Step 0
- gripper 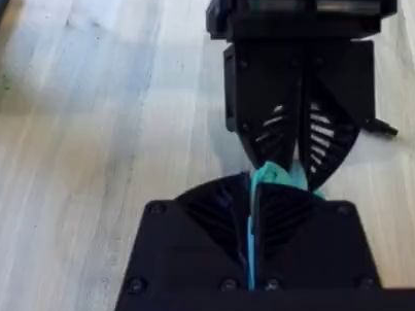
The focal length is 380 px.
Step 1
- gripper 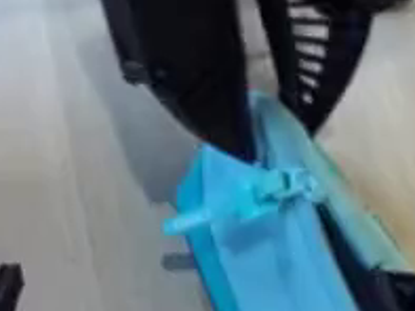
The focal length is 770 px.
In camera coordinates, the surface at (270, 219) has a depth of 30.1 cm.
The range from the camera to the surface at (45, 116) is 38.4 cm.
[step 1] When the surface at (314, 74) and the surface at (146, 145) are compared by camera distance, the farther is the surface at (146, 145).
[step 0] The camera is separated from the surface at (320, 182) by 23.6 cm.
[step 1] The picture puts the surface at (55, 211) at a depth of 36.7 cm.
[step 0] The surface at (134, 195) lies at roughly 31.7 cm from the camera.
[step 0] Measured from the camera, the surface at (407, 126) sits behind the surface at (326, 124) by 12.6 cm.
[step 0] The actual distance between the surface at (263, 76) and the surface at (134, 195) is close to 16.1 cm.
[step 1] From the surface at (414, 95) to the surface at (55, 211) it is 19.5 cm.
